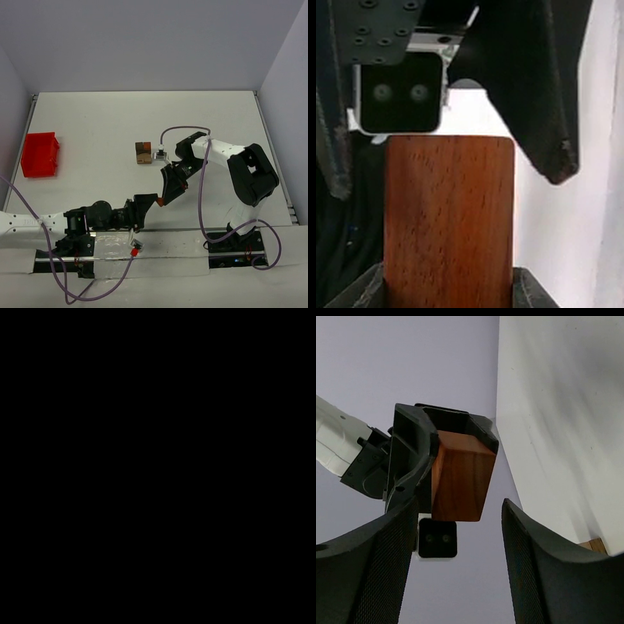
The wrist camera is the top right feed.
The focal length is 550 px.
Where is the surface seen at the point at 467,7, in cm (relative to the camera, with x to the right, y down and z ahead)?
(-0.1, -5.6, 22.1)

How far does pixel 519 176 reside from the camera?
50.8cm

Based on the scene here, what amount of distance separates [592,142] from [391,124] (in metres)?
0.182

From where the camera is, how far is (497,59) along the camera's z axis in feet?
0.564

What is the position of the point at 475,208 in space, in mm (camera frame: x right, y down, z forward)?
(1, 12, 123)

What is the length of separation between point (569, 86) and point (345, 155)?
0.056 metres

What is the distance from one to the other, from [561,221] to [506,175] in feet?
1.016

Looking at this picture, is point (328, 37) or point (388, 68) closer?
point (328, 37)

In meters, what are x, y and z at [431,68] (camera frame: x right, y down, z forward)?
(-0.018, -0.040, 0.268)

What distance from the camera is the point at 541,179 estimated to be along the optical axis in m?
0.469

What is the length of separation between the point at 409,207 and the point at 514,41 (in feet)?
0.203

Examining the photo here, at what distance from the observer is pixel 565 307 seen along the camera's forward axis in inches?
15.31

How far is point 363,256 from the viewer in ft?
3.249

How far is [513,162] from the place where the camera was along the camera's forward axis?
0.124 m

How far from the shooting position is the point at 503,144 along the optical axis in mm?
123

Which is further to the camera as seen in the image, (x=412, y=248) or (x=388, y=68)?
(x=388, y=68)

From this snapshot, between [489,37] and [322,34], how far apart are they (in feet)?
0.226

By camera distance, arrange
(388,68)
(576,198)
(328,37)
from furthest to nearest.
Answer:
1. (576,198)
2. (388,68)
3. (328,37)

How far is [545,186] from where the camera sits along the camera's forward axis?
1.506 feet

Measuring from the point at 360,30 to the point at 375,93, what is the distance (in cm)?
6.1

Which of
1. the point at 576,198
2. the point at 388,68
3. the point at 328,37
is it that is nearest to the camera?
the point at 328,37

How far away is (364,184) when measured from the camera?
995 mm
